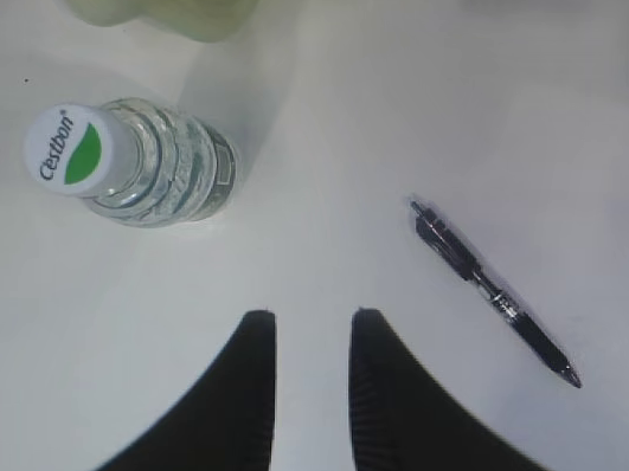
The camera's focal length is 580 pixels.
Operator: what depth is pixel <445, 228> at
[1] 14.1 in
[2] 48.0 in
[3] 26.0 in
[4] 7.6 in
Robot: [1]
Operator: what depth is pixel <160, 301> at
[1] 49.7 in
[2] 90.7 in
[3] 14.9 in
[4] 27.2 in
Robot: [3]
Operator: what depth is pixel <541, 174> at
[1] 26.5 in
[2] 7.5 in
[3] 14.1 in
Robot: [3]
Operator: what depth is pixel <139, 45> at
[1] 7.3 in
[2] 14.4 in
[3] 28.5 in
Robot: [2]
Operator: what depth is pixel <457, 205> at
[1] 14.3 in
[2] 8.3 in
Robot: [1]
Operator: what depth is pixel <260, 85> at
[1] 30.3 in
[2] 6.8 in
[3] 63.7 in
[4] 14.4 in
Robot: [4]
